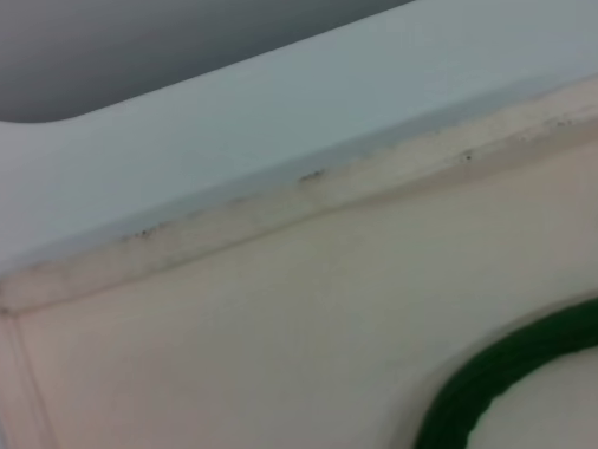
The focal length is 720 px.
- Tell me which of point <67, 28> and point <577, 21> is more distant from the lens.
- point <577, 21>
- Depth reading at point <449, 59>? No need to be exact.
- 0.32 m
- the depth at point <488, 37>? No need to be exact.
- 0.33 m
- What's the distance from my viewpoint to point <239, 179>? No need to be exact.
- 0.29 m
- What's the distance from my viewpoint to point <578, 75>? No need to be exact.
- 0.32 m
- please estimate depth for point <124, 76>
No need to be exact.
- 0.33 m
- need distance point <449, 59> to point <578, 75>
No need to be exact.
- 0.06 m
